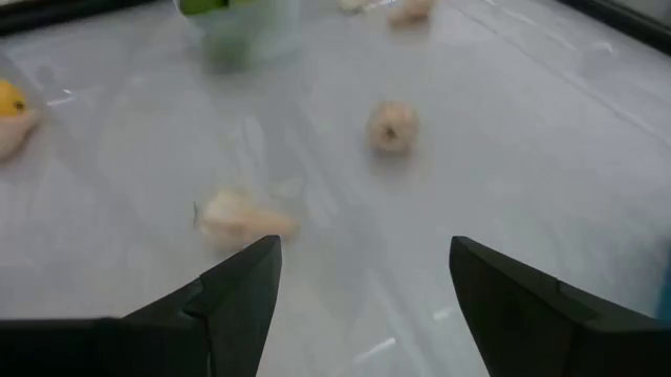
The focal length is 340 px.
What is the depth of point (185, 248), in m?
0.247
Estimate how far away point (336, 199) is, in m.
0.267
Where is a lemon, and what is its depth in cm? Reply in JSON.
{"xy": [17, 101], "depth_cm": 32.3}
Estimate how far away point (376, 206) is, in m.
0.262
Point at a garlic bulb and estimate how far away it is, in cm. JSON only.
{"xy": [234, 223], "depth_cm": 22.0}
